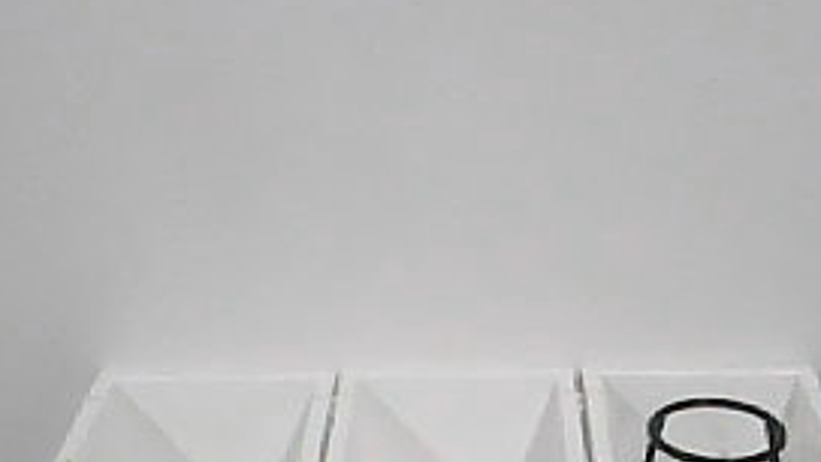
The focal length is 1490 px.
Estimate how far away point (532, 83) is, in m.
0.905
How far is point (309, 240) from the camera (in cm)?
93.9
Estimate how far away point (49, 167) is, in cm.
91.4
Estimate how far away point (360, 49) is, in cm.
89.3
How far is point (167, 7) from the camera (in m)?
0.877
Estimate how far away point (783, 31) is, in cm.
89.3
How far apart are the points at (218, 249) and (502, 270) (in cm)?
18.0
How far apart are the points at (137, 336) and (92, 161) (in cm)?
11.6
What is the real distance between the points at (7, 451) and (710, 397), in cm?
47.0
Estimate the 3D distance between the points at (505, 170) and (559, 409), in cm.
15.9
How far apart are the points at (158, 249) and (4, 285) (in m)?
0.104
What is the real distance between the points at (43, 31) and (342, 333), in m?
0.257
